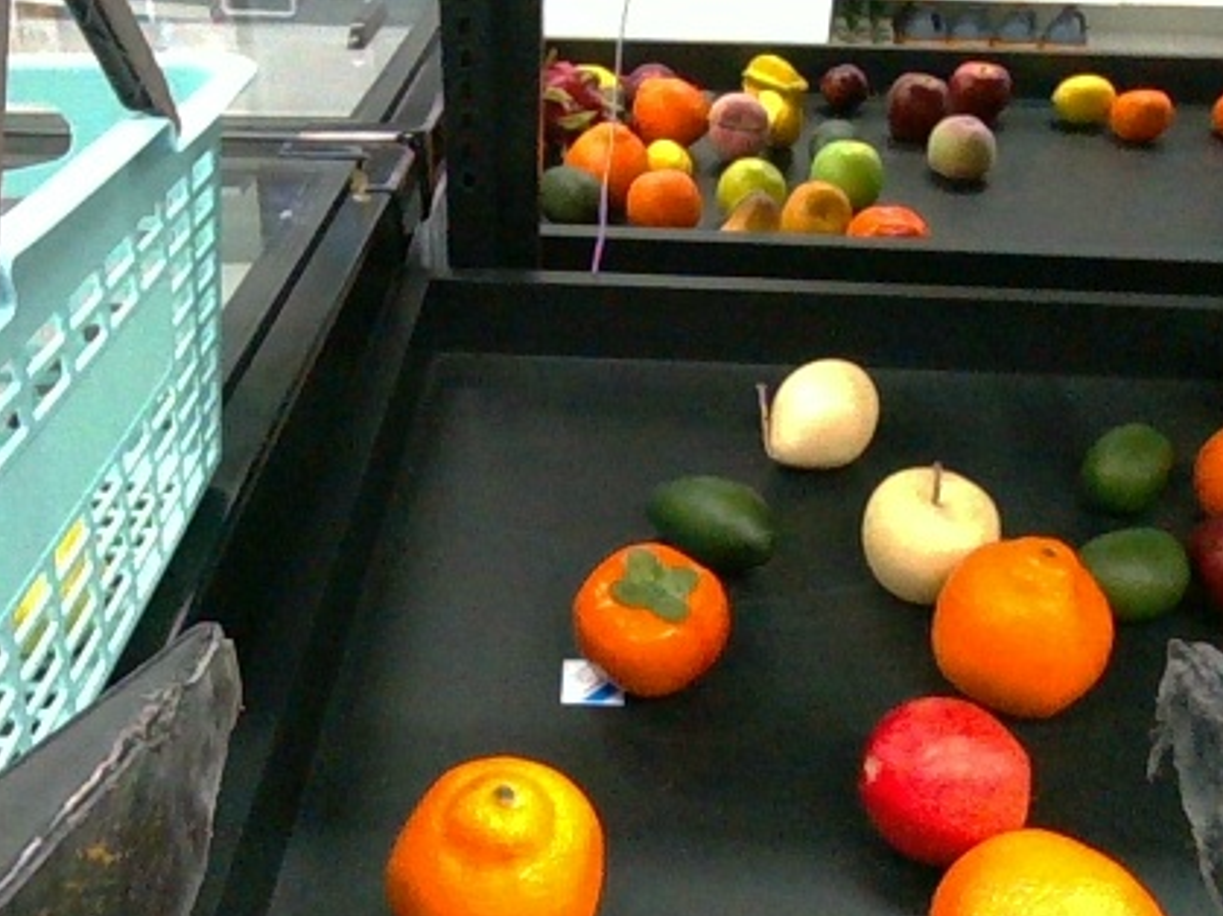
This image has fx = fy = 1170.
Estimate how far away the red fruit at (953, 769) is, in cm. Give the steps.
True size ≈ 8.0 cm
Opposite edges: (867, 814), (1015, 737)
Size in pixels = √((1015 − 867)² + (814 − 737)²) = 167 px
Depth = focal length × true size ÷ size in pixels = 1170 × 8.0 ÷ 167 = 56.0 cm
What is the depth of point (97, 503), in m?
0.405
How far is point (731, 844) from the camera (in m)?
0.574
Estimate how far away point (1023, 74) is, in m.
1.681
